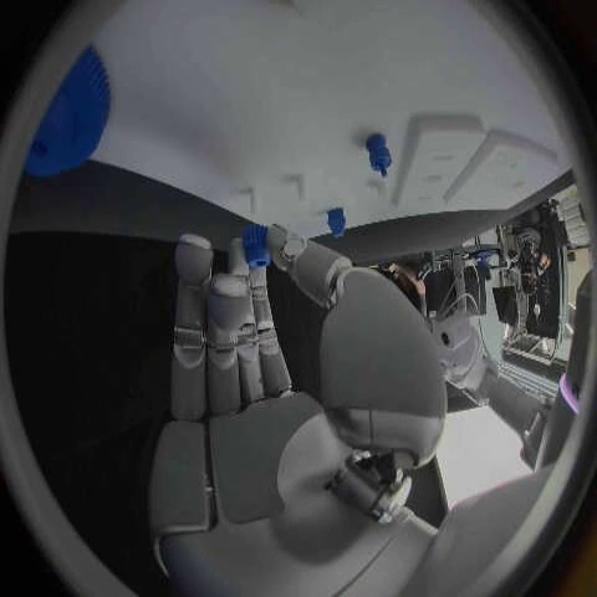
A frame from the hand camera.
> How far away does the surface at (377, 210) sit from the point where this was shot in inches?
Along the camera's viewing axis, the surface at (377, 210) is 7.4 in out.
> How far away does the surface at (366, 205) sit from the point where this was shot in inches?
Along the camera's viewing axis, the surface at (366, 205) is 6.9 in out.
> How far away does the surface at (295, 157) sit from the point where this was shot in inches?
Along the camera's viewing axis, the surface at (295, 157) is 3.9 in out.
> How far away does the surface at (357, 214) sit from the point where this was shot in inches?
Along the camera's viewing axis, the surface at (357, 214) is 7.8 in out.
